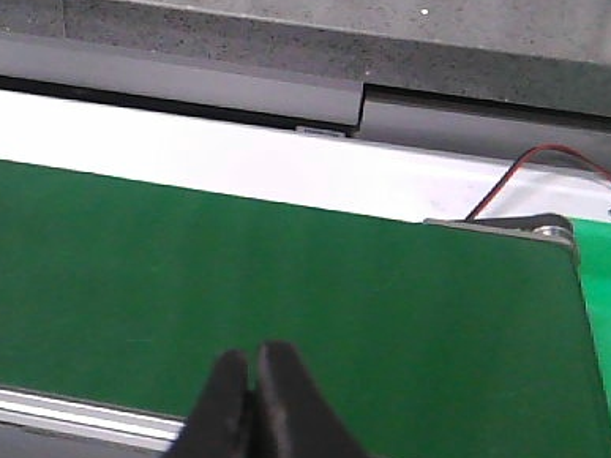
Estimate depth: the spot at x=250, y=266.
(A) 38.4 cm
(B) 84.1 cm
A
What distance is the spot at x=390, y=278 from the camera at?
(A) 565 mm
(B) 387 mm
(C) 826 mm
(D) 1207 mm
B
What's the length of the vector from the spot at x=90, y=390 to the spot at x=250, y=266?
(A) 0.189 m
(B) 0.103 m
B
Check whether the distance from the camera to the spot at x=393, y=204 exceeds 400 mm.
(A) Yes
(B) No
A
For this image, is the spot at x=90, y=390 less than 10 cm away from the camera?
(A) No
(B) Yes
A
